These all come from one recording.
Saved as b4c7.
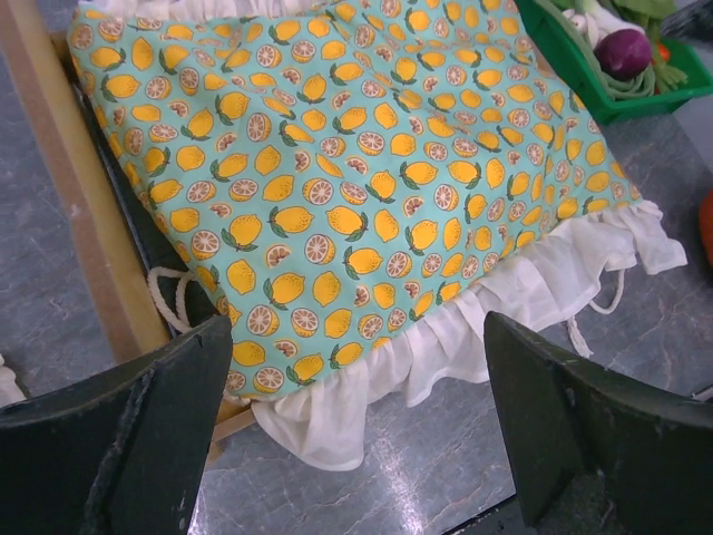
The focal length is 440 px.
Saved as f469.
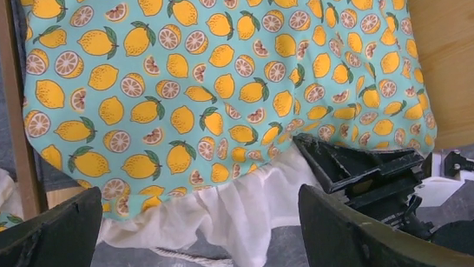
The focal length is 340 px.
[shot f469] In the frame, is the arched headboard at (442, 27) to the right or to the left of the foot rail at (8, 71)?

Right

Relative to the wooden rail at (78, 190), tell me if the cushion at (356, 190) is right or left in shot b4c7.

Right

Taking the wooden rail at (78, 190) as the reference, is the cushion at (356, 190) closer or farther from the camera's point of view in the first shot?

Farther

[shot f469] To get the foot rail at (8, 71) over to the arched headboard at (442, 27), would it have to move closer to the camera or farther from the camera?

Farther

